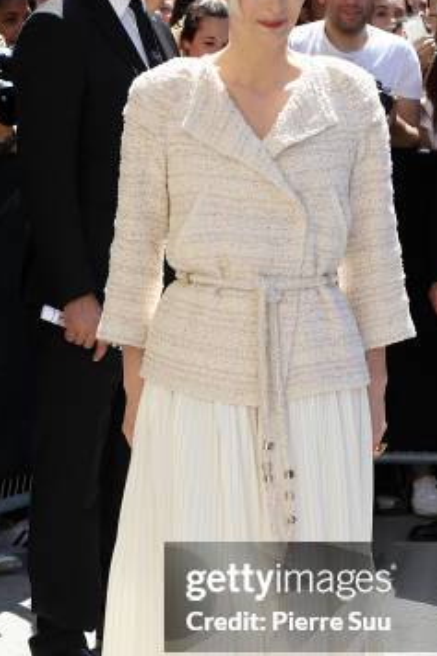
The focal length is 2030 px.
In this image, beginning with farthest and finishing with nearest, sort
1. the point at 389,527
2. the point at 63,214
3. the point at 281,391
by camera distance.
the point at 389,527
the point at 63,214
the point at 281,391

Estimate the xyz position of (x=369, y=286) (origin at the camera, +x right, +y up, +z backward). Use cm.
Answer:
(34, 9, -451)

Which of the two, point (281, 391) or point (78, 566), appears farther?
point (78, 566)

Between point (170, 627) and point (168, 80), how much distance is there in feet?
3.91

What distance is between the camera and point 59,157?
19.1ft

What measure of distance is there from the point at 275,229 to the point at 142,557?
795 mm

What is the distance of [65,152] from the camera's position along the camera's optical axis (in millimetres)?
5822

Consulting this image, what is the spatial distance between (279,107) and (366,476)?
827 millimetres

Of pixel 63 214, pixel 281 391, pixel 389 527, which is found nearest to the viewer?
pixel 281 391

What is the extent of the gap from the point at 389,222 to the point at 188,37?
3908 mm

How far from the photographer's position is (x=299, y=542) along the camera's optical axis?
436cm

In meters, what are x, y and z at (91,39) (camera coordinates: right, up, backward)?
(-0.37, 0.83, -5.91)

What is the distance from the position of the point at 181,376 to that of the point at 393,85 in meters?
5.16

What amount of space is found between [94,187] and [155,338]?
4.90 ft

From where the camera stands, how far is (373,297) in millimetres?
4513

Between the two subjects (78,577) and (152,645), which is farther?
(78,577)

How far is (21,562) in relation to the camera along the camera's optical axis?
7714mm

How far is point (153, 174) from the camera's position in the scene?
14.5 ft

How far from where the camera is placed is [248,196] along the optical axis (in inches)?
170

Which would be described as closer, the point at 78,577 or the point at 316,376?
the point at 316,376

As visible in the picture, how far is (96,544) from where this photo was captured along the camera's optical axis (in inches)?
244

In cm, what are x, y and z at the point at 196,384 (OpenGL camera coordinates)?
(-5, -12, -440)

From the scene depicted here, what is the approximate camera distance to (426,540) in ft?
27.5
